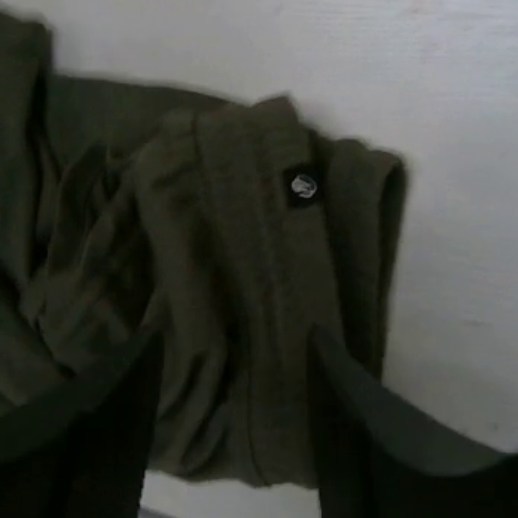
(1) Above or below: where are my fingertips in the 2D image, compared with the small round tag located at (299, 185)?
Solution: below
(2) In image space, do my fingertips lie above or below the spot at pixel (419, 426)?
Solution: above
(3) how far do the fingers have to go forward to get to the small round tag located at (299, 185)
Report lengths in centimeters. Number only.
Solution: 11.3
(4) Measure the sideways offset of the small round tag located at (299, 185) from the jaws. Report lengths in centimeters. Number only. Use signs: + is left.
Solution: -2.5
